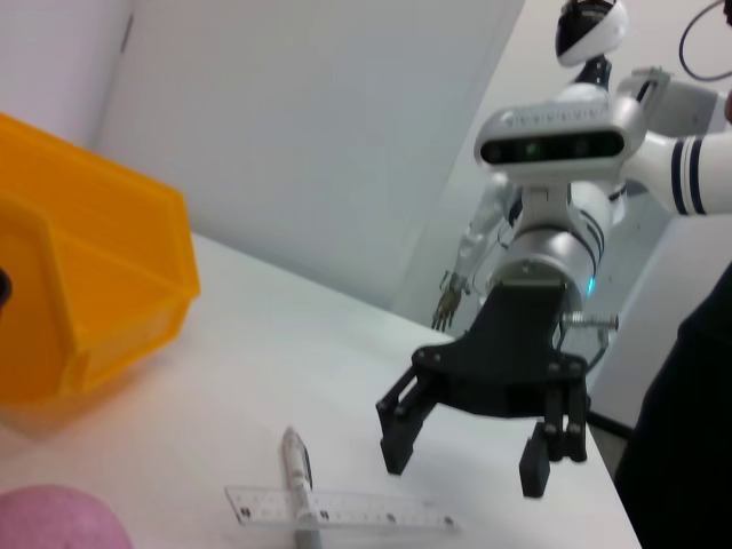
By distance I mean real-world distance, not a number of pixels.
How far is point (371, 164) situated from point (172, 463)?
482mm

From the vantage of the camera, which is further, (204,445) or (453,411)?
(453,411)

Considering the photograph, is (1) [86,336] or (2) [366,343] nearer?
(1) [86,336]

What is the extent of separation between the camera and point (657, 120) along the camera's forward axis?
6.139 feet

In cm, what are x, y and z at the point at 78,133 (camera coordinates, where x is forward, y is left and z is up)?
(77.6, 30.9, 15.9)

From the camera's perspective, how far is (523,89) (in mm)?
2466

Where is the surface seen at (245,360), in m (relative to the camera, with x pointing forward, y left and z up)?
(0.550, 0.089, -0.066)

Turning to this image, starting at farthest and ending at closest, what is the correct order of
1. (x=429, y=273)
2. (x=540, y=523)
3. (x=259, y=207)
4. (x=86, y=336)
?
(x=429, y=273)
(x=259, y=207)
(x=540, y=523)
(x=86, y=336)

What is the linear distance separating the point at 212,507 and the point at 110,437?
2.92 inches

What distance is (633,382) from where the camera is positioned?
288.0cm

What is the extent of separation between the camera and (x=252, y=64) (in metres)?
0.788

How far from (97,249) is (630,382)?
9.069 feet

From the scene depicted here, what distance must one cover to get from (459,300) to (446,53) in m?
1.731

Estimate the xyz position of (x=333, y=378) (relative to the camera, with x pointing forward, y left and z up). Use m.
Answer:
(0.580, 0.021, -0.084)

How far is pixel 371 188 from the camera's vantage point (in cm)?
80.6

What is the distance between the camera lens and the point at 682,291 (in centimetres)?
277.6

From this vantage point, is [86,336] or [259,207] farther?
[259,207]

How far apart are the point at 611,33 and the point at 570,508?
1714mm

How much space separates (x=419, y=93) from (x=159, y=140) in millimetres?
306

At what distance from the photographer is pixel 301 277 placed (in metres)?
0.841

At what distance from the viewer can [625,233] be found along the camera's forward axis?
6.354ft

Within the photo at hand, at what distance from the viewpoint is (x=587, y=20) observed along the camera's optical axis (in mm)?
1938

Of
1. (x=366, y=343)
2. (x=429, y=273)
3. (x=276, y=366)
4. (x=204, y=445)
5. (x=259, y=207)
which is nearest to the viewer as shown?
(x=204, y=445)
